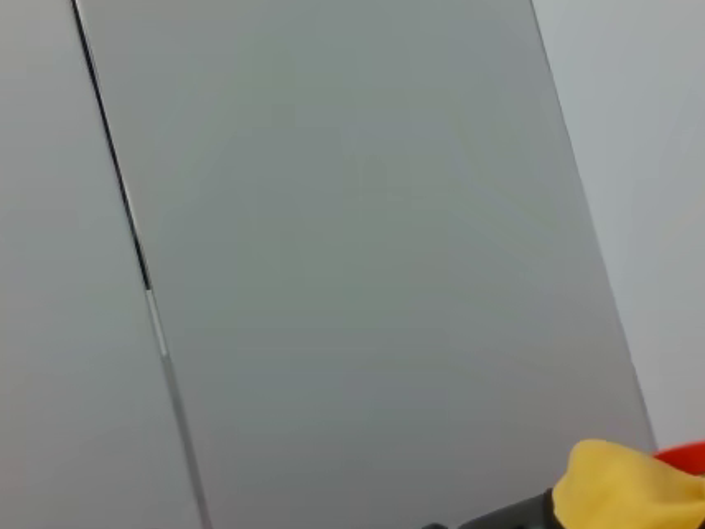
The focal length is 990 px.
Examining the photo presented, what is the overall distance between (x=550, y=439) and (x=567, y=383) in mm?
52

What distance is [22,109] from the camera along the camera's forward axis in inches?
32.08

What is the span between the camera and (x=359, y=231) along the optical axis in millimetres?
860

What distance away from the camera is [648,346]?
87.7 centimetres

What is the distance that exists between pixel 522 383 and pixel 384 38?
33.2 cm

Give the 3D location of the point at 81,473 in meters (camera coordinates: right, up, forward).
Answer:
(-0.208, -0.160, 0.770)

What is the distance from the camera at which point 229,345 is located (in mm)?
813

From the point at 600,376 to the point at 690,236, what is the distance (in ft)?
0.485

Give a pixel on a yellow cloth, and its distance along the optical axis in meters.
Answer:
(641, 511), 0.538 meters

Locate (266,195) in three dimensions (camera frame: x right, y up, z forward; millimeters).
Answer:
(-74, 59, 847)

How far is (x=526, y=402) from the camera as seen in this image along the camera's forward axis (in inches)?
33.84

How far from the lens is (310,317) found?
833 mm

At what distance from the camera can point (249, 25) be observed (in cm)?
87.7

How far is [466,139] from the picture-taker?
90.4 cm

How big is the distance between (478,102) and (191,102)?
261 mm
